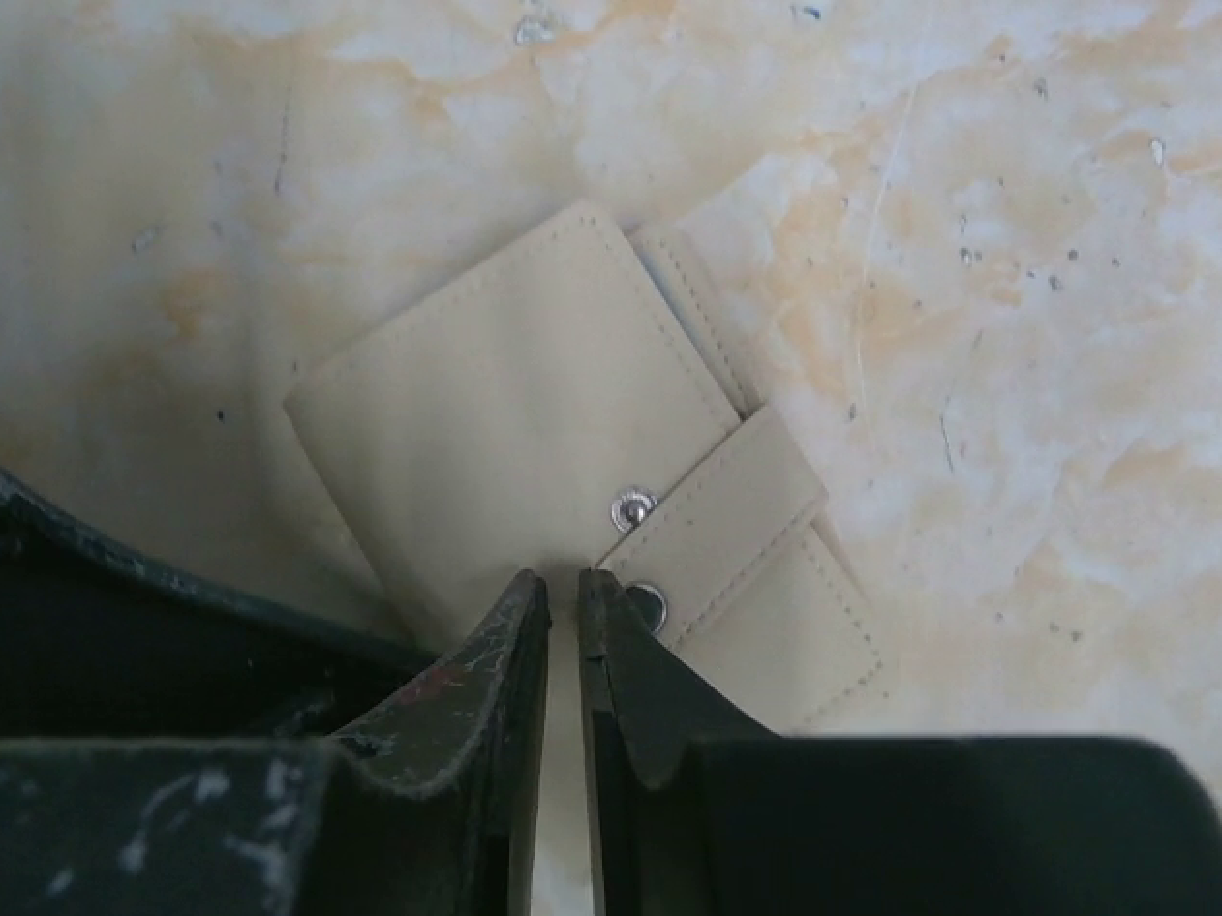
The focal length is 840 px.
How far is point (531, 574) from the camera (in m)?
0.15
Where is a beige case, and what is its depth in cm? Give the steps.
Position in the image: (549, 392)
Edge pixels: (419, 634), (780, 420)
Size in the image = √((780 - 419)² + (634 - 420)²) = 420 px
Physical size ≈ 8.0 cm
Distance = focal length · physical size / size in the image = 840 · 8.0 / 420 = 16.0 cm
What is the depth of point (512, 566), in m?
0.15
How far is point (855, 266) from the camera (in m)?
0.17
